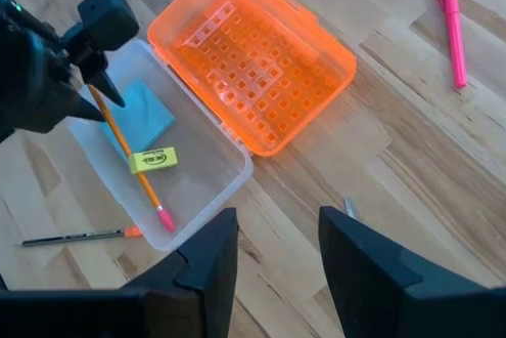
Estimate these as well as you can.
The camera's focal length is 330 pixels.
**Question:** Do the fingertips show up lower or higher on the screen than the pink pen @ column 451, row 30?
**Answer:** Lower

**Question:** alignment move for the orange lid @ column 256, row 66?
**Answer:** Left by 0.6 centimeters; up by 2.7 centimeters

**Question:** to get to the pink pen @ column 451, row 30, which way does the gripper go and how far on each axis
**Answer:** Right by 18.6 centimeters; up by 6.5 centimeters; forward by 25.5 centimeters

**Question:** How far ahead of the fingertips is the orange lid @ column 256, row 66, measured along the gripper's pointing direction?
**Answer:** 29.2 centimeters

